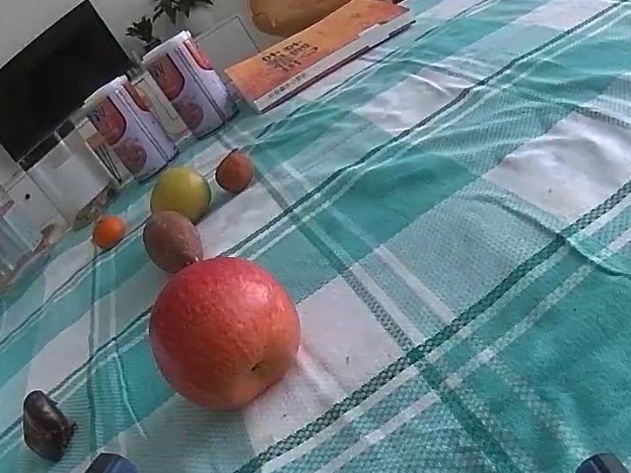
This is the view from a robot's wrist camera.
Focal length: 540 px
In a depth image where larger numbers mean farther from the camera, which would have the smaller value, the book or the red fruit at (226, 330)?
(A) the book
(B) the red fruit
B
Switching this landscape shot to portrait by rotating it 90 degrees to the right, is the book below or above the yellow-green fruit at (182, 192)?
(A) below
(B) above
A
If the book is ranked as more distant from the camera than the red fruit at (226, 330), is that ranking wrong or correct?
(A) correct
(B) wrong
A
In which direction, rightward or leftward from the camera, would a sideways sweep of the book bring it into contact with the red fruit at (226, 330)?
(A) rightward
(B) leftward
B
From the middle of the image, which direction, right or left, should a sideways sweep go so that it meets the yellow-green fruit at (182, 192) on its way to the border?
(A) right
(B) left
B
